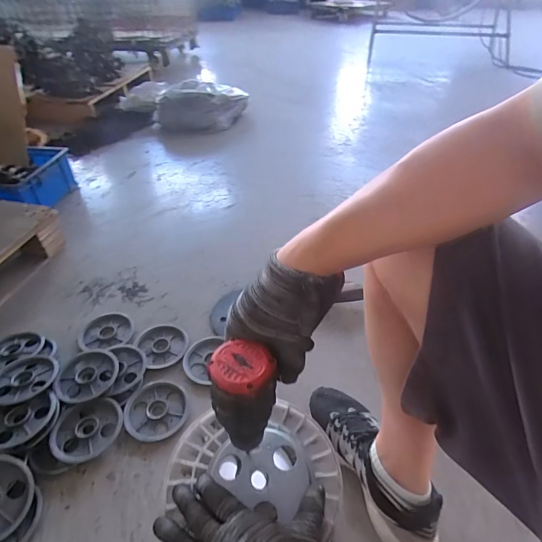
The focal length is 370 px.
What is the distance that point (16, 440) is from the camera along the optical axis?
25.55 inches

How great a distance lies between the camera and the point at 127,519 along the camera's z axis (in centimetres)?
59.9

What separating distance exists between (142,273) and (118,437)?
48.3 cm

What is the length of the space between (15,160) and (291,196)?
974mm

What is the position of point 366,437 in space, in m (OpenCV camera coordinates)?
(0.151, 0.264, 0.588)

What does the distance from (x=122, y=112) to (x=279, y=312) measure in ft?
6.807

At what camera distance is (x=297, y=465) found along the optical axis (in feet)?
1.410

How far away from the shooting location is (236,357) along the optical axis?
1.110 feet

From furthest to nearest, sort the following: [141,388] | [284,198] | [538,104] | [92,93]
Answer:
1. [92,93]
2. [284,198]
3. [141,388]
4. [538,104]

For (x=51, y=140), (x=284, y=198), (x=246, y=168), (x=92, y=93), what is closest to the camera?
(x=284, y=198)

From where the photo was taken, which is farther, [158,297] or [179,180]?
[179,180]

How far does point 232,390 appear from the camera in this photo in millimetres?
319

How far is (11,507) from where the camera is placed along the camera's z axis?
0.598 m

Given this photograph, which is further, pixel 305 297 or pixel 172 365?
pixel 172 365

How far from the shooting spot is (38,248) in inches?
42.67

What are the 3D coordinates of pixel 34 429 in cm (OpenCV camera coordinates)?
(-42.6, 28.6, 66.9)

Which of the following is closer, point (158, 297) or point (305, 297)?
point (305, 297)

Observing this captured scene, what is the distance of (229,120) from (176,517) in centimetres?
183.8

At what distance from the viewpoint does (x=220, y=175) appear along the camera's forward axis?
158.6 cm

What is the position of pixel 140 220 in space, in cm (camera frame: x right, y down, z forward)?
(-45.9, -17.7, 130.2)

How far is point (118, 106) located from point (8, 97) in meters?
0.624

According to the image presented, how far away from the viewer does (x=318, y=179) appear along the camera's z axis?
1496 mm

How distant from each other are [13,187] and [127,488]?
1056 mm
